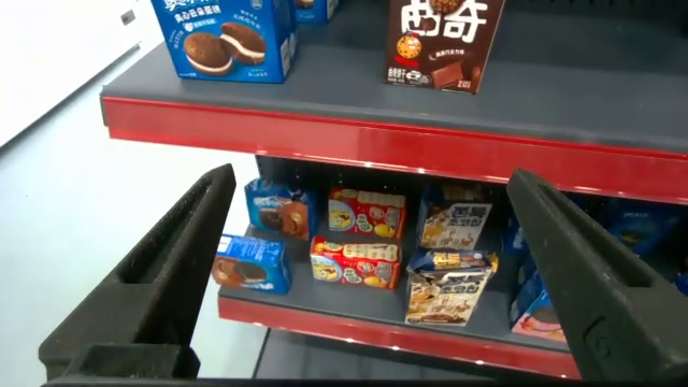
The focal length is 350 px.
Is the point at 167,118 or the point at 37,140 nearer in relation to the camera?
the point at 167,118

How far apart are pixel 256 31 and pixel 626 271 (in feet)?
1.02

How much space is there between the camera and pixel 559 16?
45.2 cm

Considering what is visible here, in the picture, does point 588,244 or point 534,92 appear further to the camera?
point 534,92

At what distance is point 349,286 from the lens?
62.1 centimetres

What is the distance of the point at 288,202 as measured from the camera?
644 mm

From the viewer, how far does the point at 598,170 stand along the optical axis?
285 millimetres

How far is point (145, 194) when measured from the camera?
4.947ft

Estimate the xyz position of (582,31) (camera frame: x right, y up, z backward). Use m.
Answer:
(0.285, 0.201, -0.419)

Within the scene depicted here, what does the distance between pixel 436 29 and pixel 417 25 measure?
17mm

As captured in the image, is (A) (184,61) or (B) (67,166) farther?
(B) (67,166)

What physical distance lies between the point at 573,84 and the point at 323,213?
18.95 inches

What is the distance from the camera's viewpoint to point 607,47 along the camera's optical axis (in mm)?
390

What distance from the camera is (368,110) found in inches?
11.84

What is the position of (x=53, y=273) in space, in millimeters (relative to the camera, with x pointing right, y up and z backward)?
(-1060, -271, -1254)

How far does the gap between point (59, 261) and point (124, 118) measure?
132.1cm

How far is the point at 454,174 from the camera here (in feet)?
1.00

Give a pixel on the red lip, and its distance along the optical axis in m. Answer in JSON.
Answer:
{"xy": [430, 140], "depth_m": 0.297}
